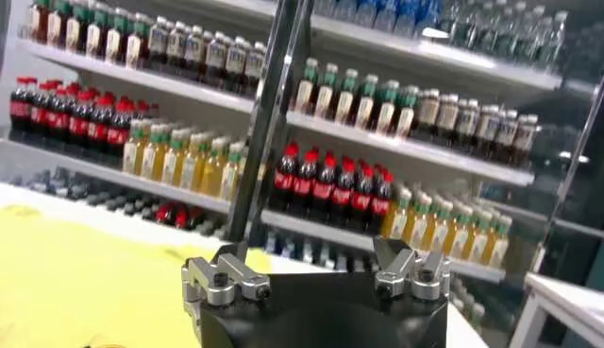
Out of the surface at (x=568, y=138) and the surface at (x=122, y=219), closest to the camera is the surface at (x=122, y=219).
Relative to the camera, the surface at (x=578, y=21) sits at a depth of 101.0 centimetres.
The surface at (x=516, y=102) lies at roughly 104.8 centimetres from the camera.
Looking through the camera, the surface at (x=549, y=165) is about 105.5 centimetres away.
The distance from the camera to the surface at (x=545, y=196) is 104.1 centimetres.
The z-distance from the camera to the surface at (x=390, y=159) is 107.1 centimetres.
